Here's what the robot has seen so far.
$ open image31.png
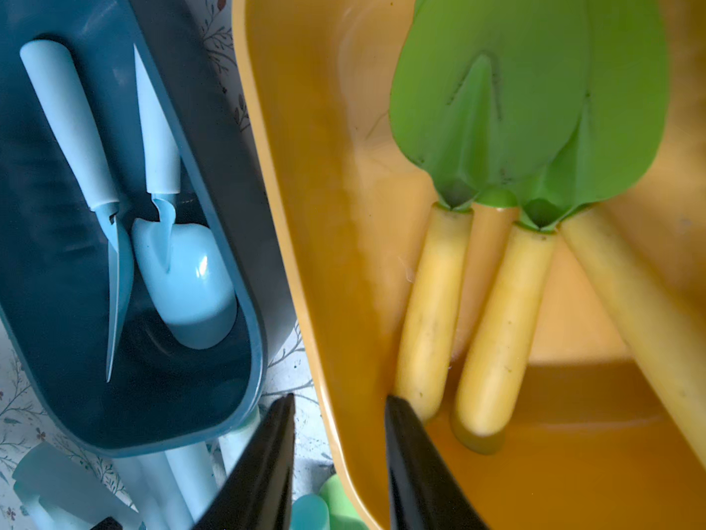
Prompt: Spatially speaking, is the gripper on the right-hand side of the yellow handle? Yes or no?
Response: no

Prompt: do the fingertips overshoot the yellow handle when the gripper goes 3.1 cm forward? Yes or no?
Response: no

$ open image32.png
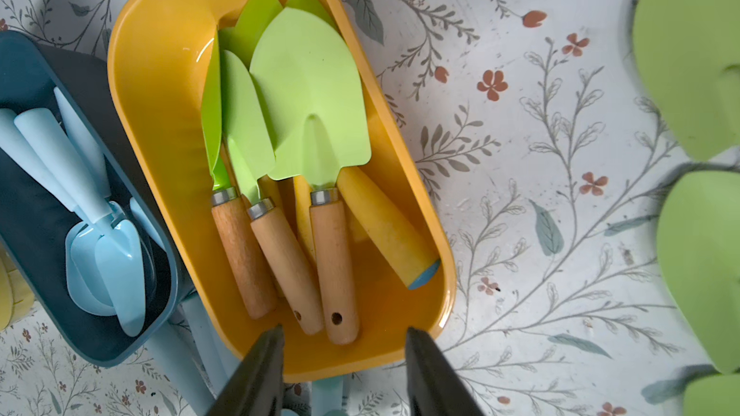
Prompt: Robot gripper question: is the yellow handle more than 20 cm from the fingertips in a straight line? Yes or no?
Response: no

